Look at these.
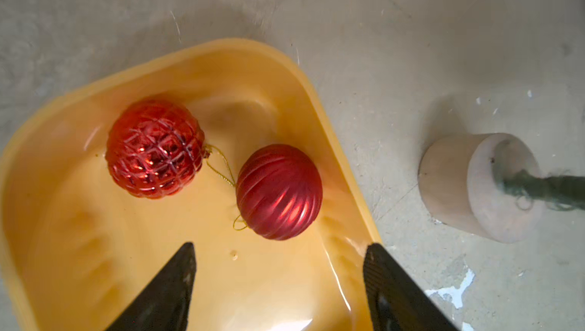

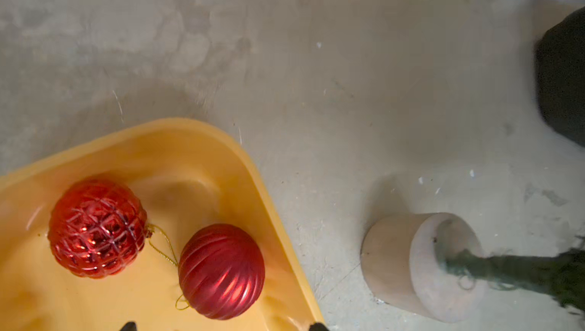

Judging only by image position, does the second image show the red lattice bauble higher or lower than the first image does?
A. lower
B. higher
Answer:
A
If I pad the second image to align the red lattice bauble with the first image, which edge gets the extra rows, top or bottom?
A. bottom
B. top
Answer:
A
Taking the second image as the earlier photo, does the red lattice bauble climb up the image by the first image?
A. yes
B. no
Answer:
A
